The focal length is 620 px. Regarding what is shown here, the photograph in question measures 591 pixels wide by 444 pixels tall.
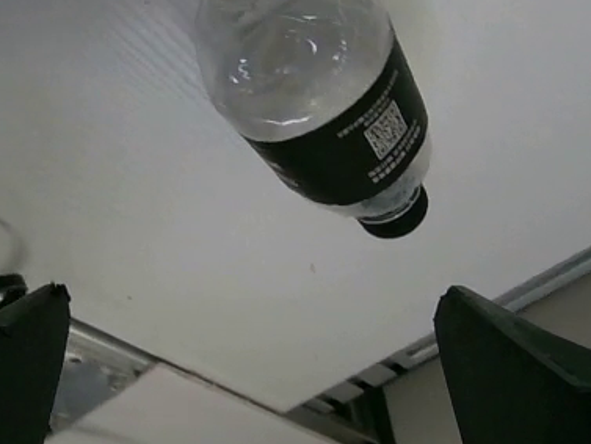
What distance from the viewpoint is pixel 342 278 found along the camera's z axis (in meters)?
0.337

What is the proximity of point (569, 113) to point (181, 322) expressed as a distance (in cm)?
22.4

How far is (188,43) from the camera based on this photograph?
0.745 ft

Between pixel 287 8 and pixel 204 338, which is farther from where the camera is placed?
pixel 204 338

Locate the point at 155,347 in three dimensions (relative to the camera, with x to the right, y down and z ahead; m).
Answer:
(-0.082, 0.074, 0.360)

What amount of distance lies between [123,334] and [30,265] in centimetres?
7.3

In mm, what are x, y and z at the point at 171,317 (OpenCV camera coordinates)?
(-69, 53, 343)

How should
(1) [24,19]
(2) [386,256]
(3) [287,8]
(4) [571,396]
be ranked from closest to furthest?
(4) [571,396] < (3) [287,8] < (1) [24,19] < (2) [386,256]

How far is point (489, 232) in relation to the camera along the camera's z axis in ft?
1.066

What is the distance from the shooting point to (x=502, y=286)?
1.176 feet

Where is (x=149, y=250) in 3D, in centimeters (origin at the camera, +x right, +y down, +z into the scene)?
(-7.2, 1.4, 30.3)

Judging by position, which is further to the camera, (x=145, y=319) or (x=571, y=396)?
(x=145, y=319)

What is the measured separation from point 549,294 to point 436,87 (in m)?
0.213

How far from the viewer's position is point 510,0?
0.759ft

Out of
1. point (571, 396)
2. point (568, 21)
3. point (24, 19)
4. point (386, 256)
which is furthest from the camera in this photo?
point (386, 256)

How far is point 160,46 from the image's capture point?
0.744 ft

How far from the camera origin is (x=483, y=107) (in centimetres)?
26.6

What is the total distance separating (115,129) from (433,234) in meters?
0.167

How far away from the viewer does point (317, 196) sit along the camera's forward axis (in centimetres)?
21.2

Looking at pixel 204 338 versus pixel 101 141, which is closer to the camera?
pixel 101 141

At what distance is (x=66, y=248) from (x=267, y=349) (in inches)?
5.48

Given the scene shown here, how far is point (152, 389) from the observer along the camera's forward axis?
38.2 cm
